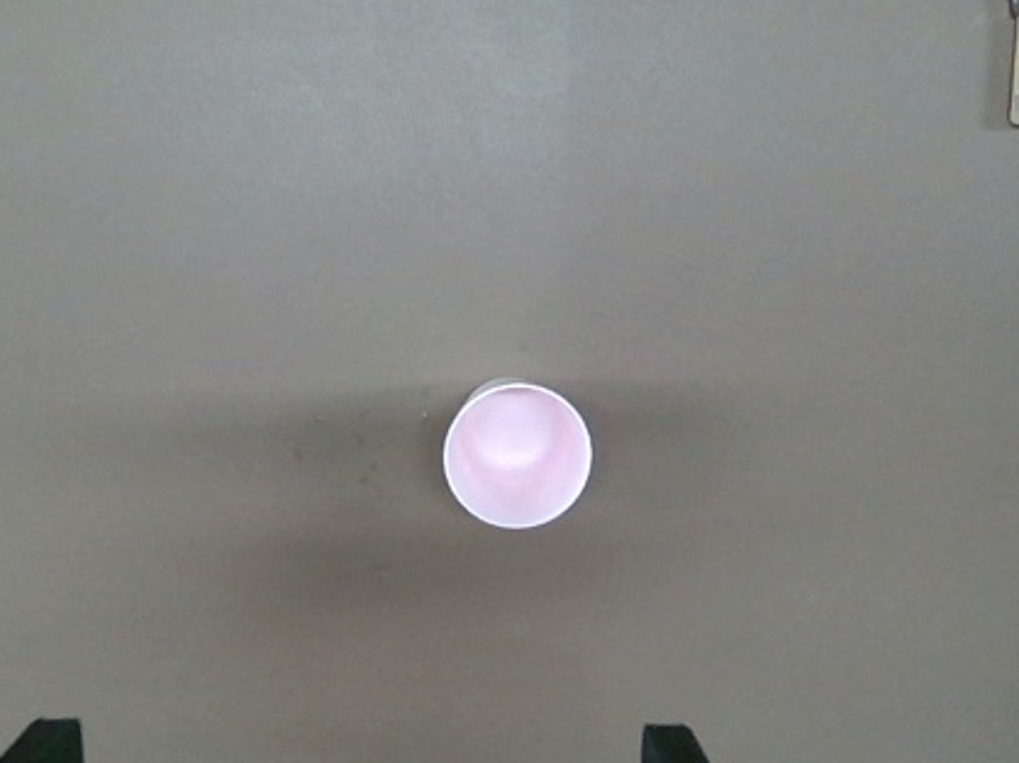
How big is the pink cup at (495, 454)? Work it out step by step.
Actual span ≈ 8.4 cm
Edges: (444, 454), (591, 454)
Span in the image = 591 - 444 = 147 px
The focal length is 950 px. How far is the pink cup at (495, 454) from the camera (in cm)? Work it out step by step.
Distance = focal length × actual span / span in the image = 950 × 8.4 / 147 = 54.3 cm
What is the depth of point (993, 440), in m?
0.567
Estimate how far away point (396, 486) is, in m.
0.576
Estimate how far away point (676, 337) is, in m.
0.556
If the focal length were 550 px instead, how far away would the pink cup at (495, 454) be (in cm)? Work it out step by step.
Distance = focal length × actual span / span in the image = 550 × 8.4 / 147 = 31.4 cm
